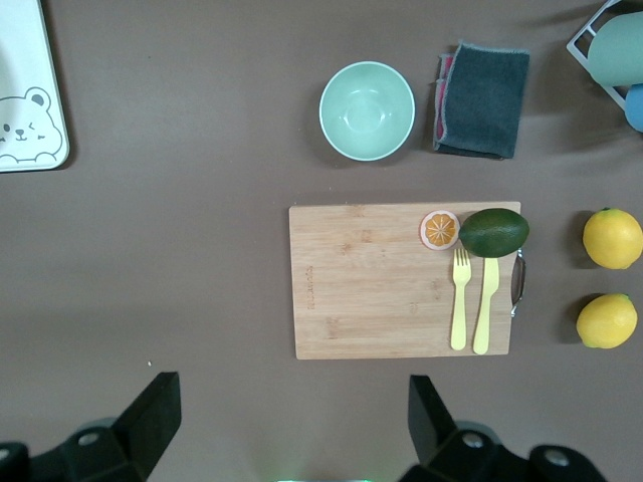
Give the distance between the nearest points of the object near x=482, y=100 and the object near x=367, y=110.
3.7 centimetres
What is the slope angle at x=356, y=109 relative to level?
11 deg
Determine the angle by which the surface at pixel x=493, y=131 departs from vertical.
82 deg
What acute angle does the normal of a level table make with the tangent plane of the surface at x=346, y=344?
89 deg
